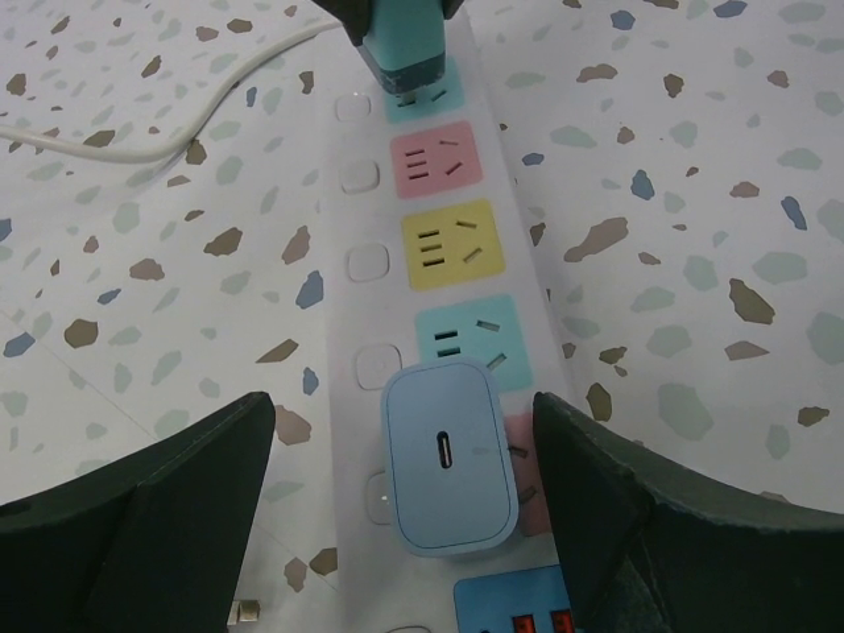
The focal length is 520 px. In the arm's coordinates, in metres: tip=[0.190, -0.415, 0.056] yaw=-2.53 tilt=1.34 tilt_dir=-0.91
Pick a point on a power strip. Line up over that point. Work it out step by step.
Power strip: at (429, 269)
Where the gripper would land: (432, 444)
Gap right in the image ≈ 0.006 m
Gap up in the image ≈ 0.053 m
Image right, in the arm's axes = (cos(yaw), sin(yaw)) = (cos(-2.53), sin(-2.53)) = (-0.819, -0.574)
Image up, in the arm's axes = (-sin(yaw), cos(yaw)) = (0.574, -0.819)
Move = gap right × image right + gap up × image up = 0.006 × (-0.819, -0.574) + 0.053 × (0.574, -0.819) = (0.026, -0.047) m
Target = tip + move = (0.190, -0.415) + (0.026, -0.047) = (0.216, -0.462) m
Distance to move = √(0.026² + (-0.047)²) = 0.054 m
Lined up before moving (within 0.02 m)? 0.054 ≥ 0.02, so no
